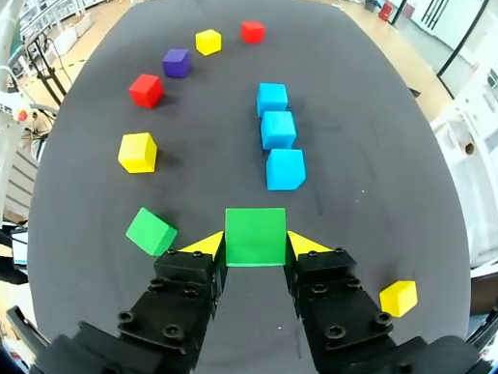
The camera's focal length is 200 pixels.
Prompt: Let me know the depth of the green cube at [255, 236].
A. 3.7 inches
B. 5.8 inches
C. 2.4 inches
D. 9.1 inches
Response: A

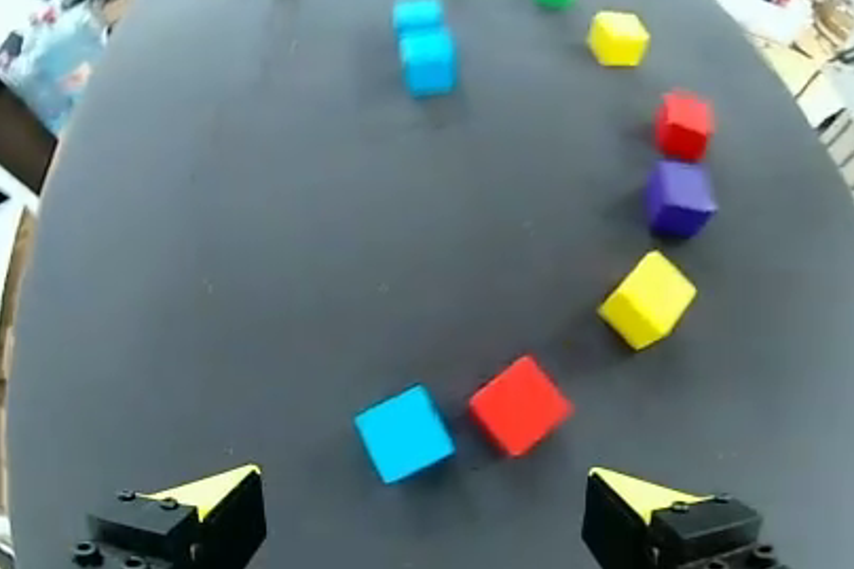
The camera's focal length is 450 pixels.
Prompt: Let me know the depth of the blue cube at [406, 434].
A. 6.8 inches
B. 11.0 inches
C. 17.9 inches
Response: A

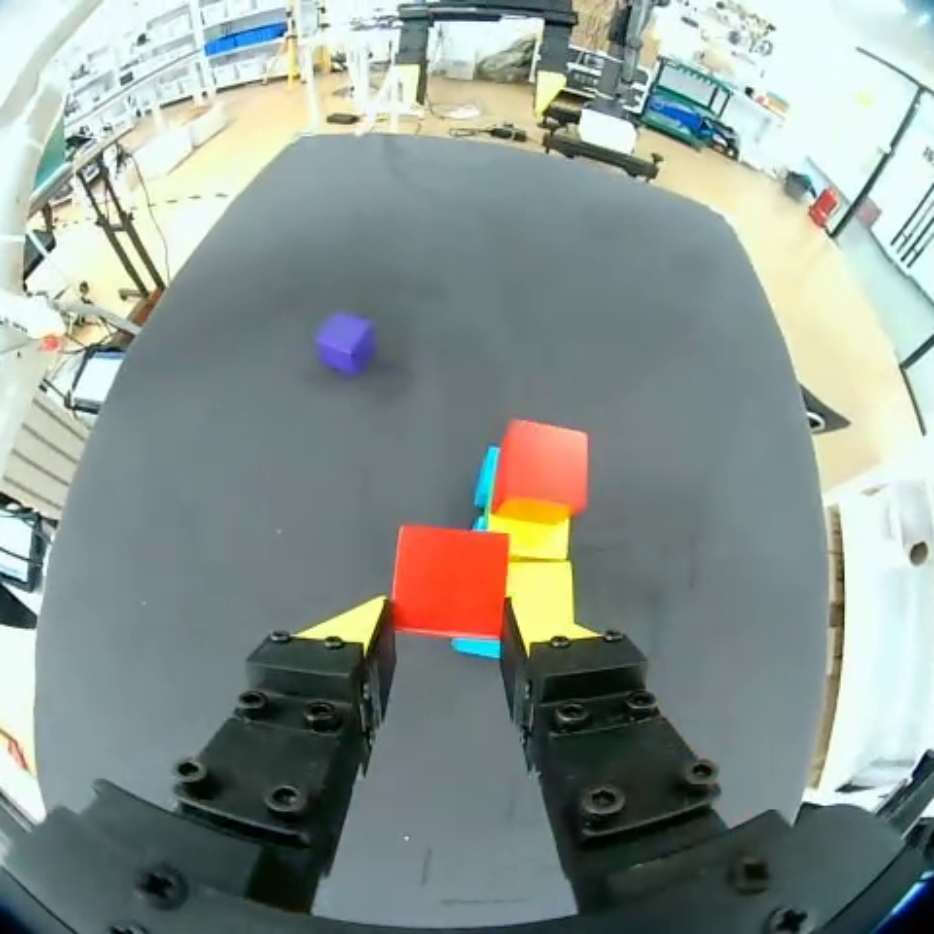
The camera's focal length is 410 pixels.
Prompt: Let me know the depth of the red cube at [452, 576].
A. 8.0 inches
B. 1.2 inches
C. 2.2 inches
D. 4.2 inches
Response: D

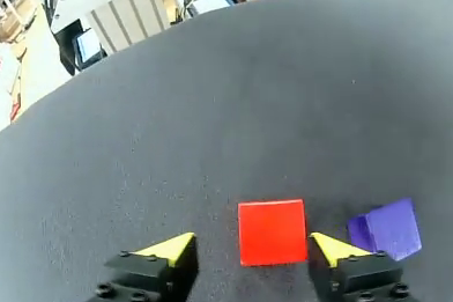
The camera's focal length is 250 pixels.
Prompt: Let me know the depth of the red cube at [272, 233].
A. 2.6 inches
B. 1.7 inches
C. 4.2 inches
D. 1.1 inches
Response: C

